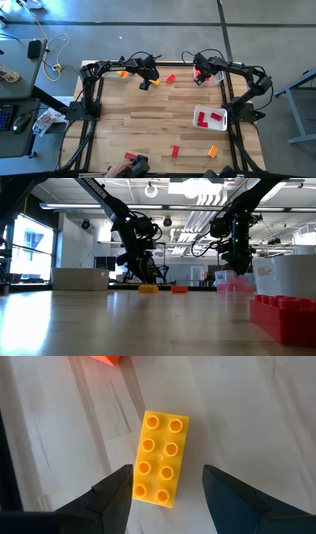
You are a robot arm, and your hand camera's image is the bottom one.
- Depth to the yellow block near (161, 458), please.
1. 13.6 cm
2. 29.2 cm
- 1.
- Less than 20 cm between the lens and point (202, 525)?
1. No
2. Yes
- 2.
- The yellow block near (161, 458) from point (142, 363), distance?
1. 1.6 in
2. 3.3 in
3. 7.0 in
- 2.
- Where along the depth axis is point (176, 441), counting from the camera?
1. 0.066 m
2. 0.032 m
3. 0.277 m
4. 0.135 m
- 4.
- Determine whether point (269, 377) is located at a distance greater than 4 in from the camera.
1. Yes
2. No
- 1.
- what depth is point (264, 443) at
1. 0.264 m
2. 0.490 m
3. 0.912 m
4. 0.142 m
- 4.
